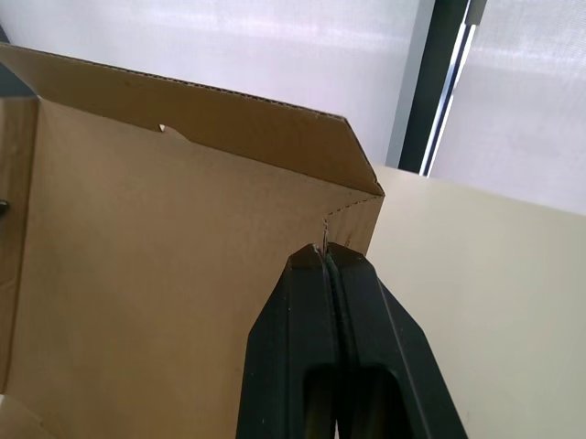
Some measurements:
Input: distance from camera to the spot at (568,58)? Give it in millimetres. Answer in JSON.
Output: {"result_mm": 512}
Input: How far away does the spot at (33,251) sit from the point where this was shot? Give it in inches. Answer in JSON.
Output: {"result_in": 7.6}
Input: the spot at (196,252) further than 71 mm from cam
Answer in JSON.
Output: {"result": true}
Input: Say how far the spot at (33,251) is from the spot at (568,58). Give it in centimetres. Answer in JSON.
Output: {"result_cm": 67.6}
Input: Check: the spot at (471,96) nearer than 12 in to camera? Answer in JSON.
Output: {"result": false}
